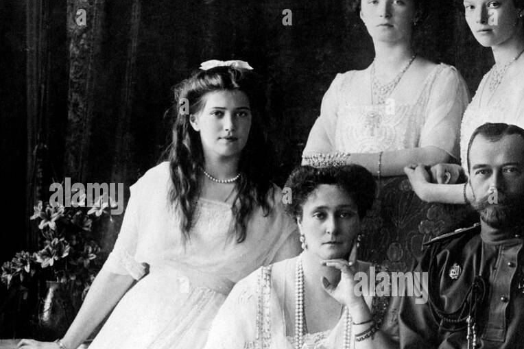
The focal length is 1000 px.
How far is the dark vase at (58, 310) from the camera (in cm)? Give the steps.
Opposite edges: (63, 282), (50, 340)
True size ≈ 28.6 cm
Size in the image = √((63 − 50)² + (340 − 282)²) = 59 px
Depth = focal length × true size ÷ size in the image = 1000 × 28.6 ÷ 59 = 484.7 cm
